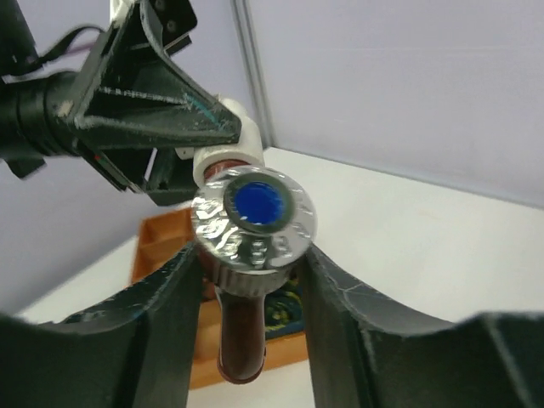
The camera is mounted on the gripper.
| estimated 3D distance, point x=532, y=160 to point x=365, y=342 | 674 mm |
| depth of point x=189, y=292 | 116 mm |
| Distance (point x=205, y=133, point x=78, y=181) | 585 mm |
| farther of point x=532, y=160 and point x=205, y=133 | Point x=532, y=160 |
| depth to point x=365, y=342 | 62 mm |
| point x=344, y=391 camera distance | 77 mm |
